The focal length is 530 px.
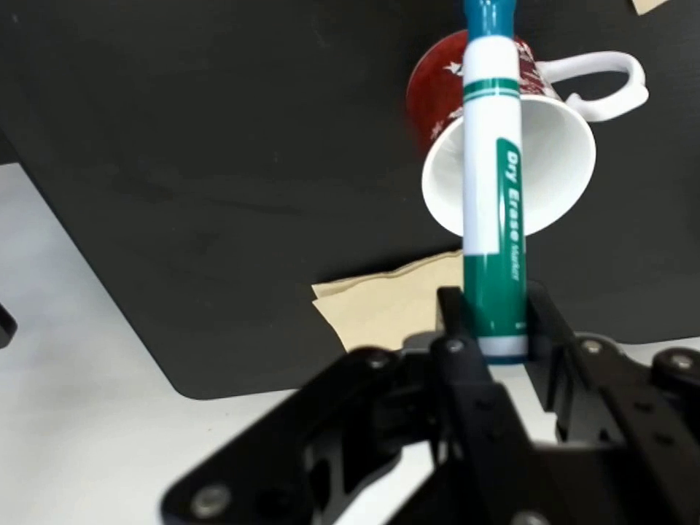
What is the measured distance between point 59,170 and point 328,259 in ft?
0.645

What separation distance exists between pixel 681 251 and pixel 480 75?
0.382 meters

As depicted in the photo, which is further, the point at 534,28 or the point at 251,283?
the point at 251,283

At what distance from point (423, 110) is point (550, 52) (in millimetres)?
101

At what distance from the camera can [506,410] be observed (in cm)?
9.4

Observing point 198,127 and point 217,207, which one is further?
point 217,207

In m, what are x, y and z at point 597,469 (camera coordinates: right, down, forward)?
(0.042, 0.035, 0.087)

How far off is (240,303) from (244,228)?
3.30 inches

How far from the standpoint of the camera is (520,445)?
0.085 metres

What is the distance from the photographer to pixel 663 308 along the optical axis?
492 mm

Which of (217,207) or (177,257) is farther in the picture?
(177,257)

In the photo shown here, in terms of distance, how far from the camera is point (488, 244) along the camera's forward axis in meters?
0.151

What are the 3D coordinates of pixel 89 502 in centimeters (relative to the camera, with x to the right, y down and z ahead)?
(-30.8, 28.6, 66.3)

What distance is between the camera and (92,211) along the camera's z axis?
40.2 cm

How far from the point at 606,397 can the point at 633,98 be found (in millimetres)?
206

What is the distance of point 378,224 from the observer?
1.361ft

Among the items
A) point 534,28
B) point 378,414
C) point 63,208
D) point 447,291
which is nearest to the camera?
point 378,414

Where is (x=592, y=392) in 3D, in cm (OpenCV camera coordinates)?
(4.9, 2.6, 10.5)

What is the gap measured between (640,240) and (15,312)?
0.888 meters

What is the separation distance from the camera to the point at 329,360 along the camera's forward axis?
1.731ft

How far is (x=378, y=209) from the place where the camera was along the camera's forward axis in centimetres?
40.6

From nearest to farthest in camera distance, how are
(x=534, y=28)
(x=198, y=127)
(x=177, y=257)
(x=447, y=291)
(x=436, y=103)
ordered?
(x=447, y=291) → (x=436, y=103) → (x=534, y=28) → (x=198, y=127) → (x=177, y=257)

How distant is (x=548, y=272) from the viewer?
1.492 feet
